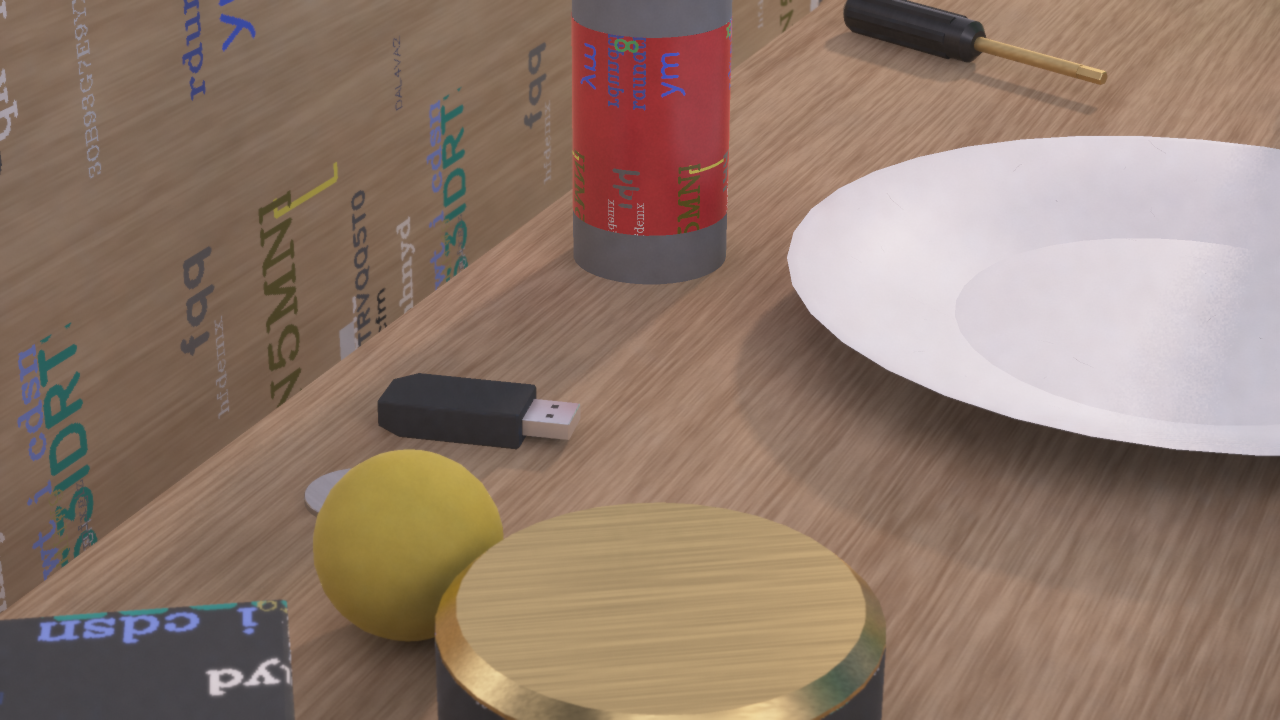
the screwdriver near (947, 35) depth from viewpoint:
84.4 cm
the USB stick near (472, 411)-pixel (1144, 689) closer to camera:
pixel (1144, 689)
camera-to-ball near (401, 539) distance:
46.5 cm
